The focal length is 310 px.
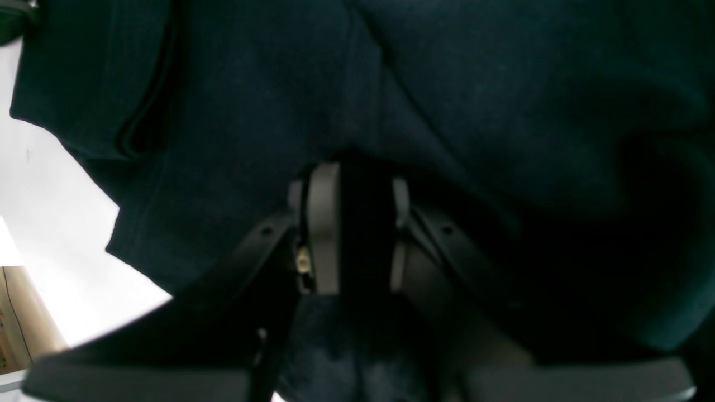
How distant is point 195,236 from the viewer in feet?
0.473

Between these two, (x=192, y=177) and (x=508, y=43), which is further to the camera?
(x=192, y=177)

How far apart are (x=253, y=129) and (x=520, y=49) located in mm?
98

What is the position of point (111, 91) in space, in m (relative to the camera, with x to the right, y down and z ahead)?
(-0.114, -0.051, 0.140)

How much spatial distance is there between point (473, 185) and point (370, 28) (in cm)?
6.2

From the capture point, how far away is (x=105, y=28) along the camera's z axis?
0.136 meters

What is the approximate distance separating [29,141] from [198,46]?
208 millimetres

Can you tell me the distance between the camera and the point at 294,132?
11.9cm

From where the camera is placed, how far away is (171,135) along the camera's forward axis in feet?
0.470

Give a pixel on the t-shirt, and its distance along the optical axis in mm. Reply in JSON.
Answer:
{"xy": [503, 83], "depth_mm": 88}

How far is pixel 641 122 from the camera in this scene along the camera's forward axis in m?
0.077

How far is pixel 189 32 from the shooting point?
0.132 metres

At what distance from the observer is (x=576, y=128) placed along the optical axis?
8.3cm

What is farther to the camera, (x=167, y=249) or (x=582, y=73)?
(x=167, y=249)

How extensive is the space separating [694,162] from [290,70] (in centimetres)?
12.1

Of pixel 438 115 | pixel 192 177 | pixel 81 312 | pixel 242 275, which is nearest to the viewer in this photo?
pixel 242 275

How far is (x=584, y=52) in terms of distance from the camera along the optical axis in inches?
3.15

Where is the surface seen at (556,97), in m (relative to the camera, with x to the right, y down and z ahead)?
(0.055, -0.029, 0.084)
